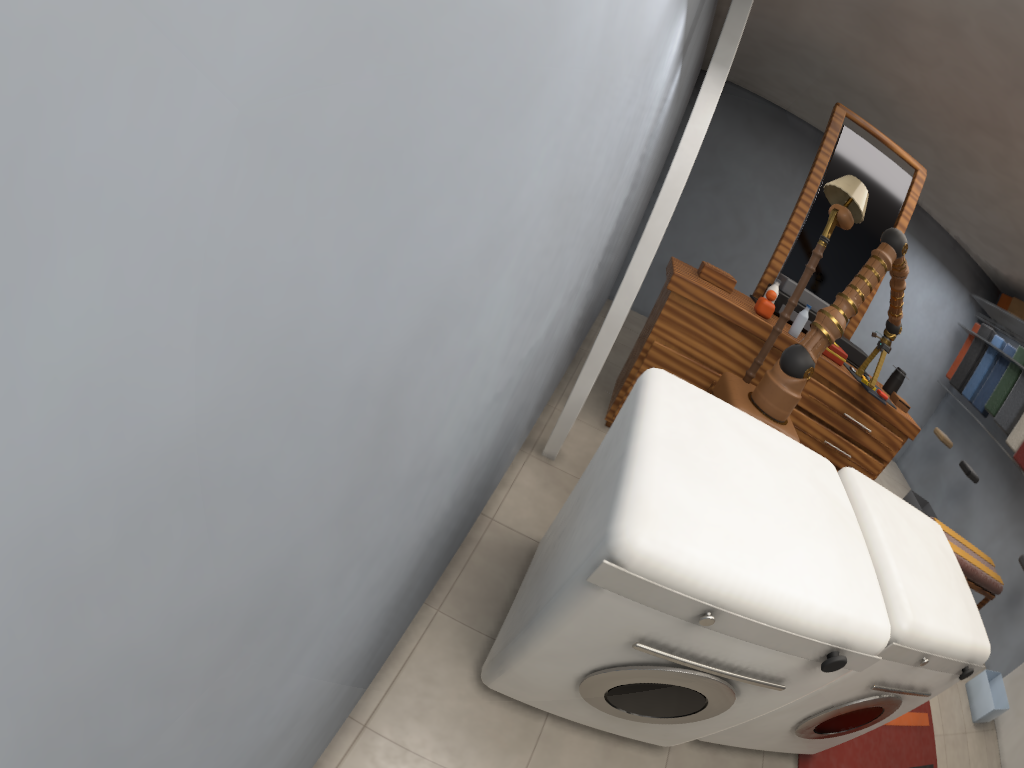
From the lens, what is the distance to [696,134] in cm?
108.1

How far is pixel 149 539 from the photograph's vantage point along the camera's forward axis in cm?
10.6

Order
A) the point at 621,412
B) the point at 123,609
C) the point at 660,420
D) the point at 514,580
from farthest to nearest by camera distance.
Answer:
the point at 514,580, the point at 621,412, the point at 660,420, the point at 123,609

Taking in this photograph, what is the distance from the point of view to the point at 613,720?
0.800 m

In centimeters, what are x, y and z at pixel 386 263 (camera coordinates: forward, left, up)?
(20.1, 6.7, 6.4)

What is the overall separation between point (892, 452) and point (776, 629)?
2.089 meters

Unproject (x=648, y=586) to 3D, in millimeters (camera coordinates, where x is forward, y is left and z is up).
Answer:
(513, -198, -293)

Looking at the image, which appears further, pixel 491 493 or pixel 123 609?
pixel 491 493

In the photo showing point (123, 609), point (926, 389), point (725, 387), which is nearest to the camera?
point (123, 609)

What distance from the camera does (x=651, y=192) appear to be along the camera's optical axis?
10.797ft

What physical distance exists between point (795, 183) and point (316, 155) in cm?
451.8

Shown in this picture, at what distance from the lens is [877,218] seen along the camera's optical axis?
5.173 ft

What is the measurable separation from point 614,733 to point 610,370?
2336mm

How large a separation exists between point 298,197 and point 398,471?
296mm

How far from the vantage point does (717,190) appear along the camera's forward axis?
3.360m

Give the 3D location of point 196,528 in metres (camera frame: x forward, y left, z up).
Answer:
(0.134, 0.141, -0.064)

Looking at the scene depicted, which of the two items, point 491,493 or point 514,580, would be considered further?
point 491,493

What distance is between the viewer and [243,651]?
19.8 centimetres

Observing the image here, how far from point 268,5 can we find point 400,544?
1.841ft

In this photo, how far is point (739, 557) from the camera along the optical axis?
1.703 ft

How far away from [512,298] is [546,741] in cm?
119.4

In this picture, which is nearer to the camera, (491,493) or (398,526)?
(398,526)

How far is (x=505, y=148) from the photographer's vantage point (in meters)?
0.259
